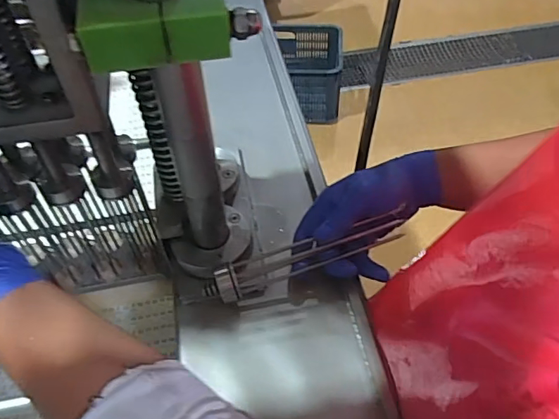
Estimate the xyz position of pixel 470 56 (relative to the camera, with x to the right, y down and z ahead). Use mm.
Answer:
(910, -729, 2381)

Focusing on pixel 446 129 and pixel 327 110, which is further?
pixel 446 129

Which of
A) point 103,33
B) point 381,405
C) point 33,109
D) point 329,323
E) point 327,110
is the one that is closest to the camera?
point 103,33

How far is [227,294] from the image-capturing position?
45.7 cm

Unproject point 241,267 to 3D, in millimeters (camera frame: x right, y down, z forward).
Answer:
(-36, 55, 473)

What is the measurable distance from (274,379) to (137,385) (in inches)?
5.93

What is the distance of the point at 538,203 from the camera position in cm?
23.9

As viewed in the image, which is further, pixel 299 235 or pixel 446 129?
pixel 446 129

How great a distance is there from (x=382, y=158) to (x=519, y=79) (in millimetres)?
750

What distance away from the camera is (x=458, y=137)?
97.75 inches

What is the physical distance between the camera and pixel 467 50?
241.1cm

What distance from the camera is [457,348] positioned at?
0.948 feet

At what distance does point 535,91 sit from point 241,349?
243.3 cm

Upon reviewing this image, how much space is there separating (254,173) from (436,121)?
2.039 meters

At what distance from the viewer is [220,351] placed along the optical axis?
0.449 metres

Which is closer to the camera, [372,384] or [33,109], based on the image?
[33,109]

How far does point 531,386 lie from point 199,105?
289mm

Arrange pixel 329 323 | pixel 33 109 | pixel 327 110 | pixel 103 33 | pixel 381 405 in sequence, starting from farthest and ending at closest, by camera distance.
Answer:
pixel 327 110, pixel 329 323, pixel 381 405, pixel 33 109, pixel 103 33

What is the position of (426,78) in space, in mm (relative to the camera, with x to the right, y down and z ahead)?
(676, -605, 2305)

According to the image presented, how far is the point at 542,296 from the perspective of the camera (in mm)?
249

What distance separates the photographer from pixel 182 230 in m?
0.487

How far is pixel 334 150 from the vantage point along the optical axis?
2098 millimetres

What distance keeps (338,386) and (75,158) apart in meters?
0.315
